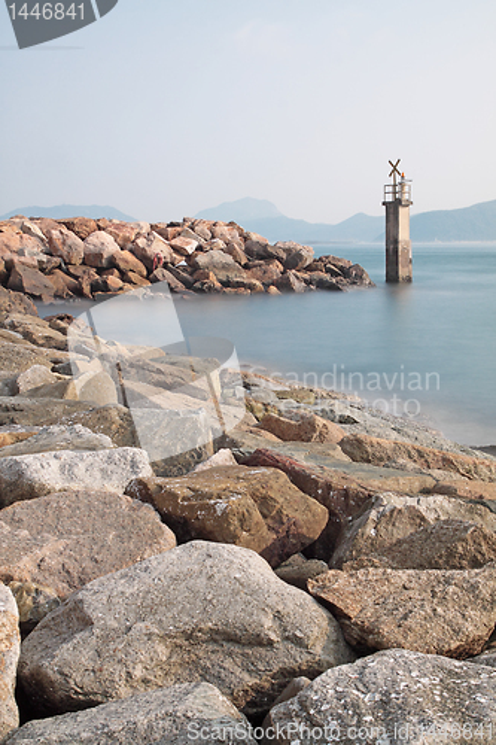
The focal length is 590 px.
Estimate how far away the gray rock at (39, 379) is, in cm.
493.0
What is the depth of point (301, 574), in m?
2.438
